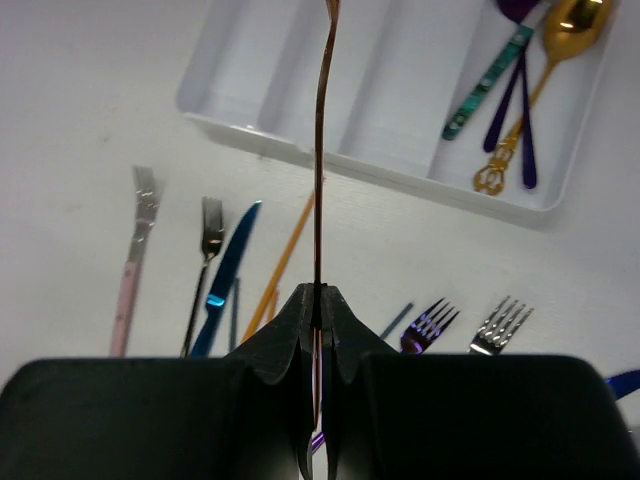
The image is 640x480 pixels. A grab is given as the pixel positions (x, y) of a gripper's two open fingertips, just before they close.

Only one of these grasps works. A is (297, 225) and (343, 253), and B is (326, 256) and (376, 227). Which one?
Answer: A

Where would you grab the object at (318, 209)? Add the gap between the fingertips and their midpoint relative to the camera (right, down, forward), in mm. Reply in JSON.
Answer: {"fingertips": [[304, 217], [334, 217]], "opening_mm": 28, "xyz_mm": [3, -20, 371]}

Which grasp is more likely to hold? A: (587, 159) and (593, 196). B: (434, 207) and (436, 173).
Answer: B

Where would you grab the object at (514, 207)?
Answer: [[441, 209], [442, 175]]

